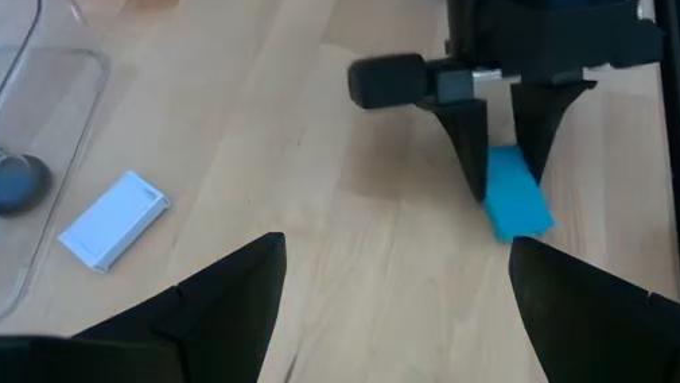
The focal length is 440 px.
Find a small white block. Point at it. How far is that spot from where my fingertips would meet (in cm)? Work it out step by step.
Where the fingertips would meet: at (395, 253), depth ~ 11.0 cm
Small white block: at (125, 211), depth ~ 28.7 cm
Ahead = object depth - fingertip depth = 28.7 - 11.0 = 17.7 cm
Right of the fingertips ~ -16.2 cm
Down from the fingertips ~ 0.3 cm
Total distance = sqrt(ahead**2 + right**2 + down**2) = sqrt(17.7**2 + (-16.2)**2 + 0.3**2) = 24.0 cm
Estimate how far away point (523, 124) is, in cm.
29.5
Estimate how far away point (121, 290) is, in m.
0.28
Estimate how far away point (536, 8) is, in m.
0.20
